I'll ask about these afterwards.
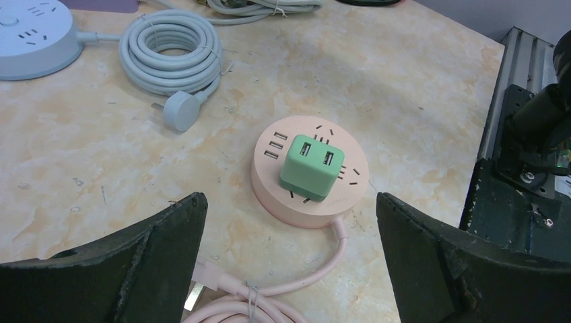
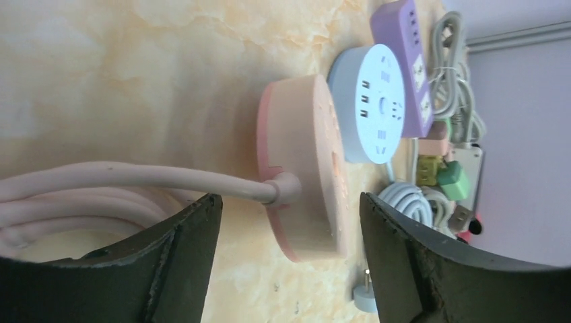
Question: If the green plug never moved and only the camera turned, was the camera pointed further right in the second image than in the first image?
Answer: no

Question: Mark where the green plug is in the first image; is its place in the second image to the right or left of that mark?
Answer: right

